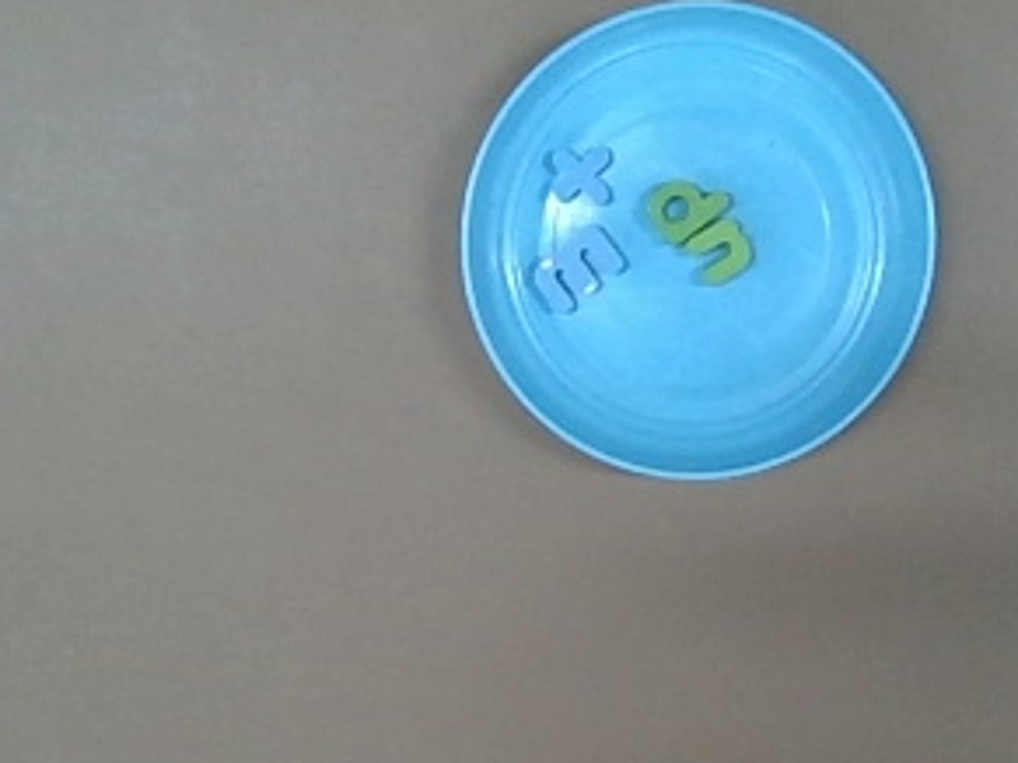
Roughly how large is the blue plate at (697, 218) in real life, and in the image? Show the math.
Physical size ~ 20.1 cm
Edges: (699, 1), (699, 477)
Size in pixels = 477 - 1 = 476 px
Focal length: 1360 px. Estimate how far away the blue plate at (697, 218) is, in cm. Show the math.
Depth = focal length * physical size / size in pixels = 1360 * 20.1 / 476 = 57.4 cm
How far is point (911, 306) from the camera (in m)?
0.579
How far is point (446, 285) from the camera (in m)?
0.600
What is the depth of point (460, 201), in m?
0.595
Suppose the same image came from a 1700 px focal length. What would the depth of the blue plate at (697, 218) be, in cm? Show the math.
Depth = focal length * physical size / size in pixels = 1700 * 20.1 / 476 = 71.8 cm
